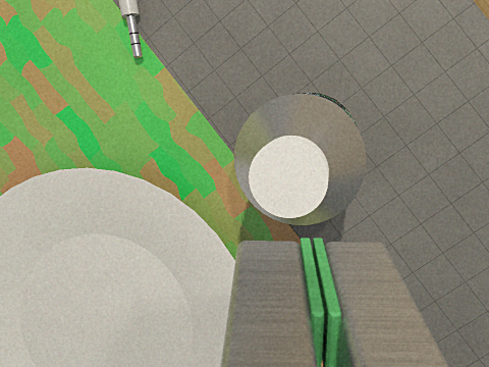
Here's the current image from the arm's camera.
Along where the gripper points, the separation between its tips and the bottle is 6.8 cm.
For the fingers to line up with the plug, the hand should shift 10.6 cm to the left.
The end effector points straight at the plate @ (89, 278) after shifting 14.7 cm to the left and 13.7 cm down.
